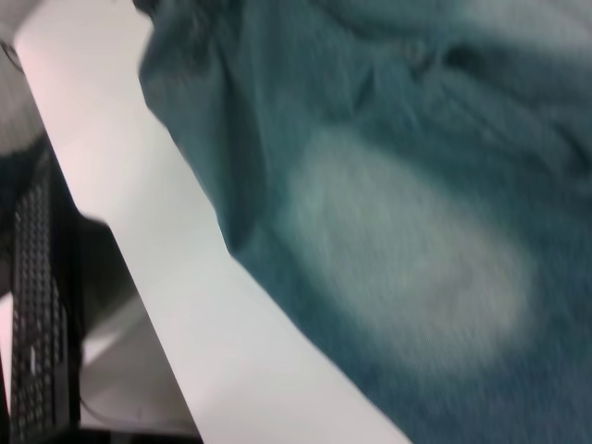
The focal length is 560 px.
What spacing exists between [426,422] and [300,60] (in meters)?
0.277

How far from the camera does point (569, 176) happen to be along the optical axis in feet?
0.945

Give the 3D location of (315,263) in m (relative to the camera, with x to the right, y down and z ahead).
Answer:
(0.009, 0.025, 0.351)

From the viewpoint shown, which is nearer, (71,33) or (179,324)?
(179,324)

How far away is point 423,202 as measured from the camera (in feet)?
1.075

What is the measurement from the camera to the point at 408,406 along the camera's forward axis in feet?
0.942

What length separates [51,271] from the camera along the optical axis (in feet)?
2.547

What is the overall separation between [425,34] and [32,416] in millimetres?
661

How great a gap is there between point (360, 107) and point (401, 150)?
51 mm

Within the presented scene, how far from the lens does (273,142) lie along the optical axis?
41.6 cm

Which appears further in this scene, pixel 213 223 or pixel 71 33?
pixel 71 33

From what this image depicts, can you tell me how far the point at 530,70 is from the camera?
0.326m

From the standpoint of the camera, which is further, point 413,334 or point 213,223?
point 213,223

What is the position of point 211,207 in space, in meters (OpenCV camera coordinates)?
(-0.071, -0.012, 0.436)

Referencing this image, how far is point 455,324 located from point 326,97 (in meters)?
0.193

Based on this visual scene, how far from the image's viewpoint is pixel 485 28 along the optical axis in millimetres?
355

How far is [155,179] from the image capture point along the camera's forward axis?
491 millimetres
